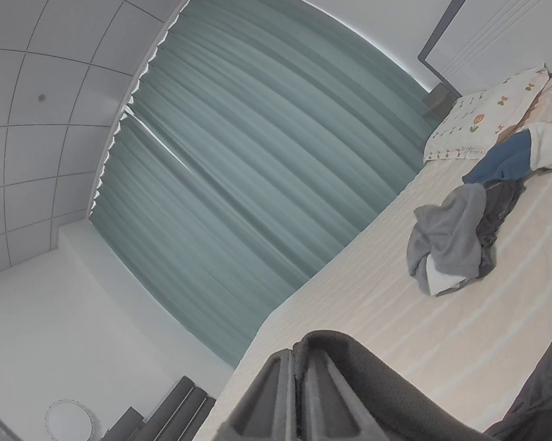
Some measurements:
If you measured from the camera, how much farther would the spot at pixel (305, 274) be than the spot at pixel (330, 124) (cm)?
~32 centimetres

Hey, which is nearer the camera, the spot at pixel (413, 111) or the spot at pixel (204, 271)?
the spot at pixel (413, 111)

I'd like to know which is nearer the camera: the spot at pixel (181, 37) or the spot at pixel (230, 331).
the spot at pixel (181, 37)

Estimate the distance from the camera to the spot at pixel (275, 195). I need it in cm.
~176 centimetres

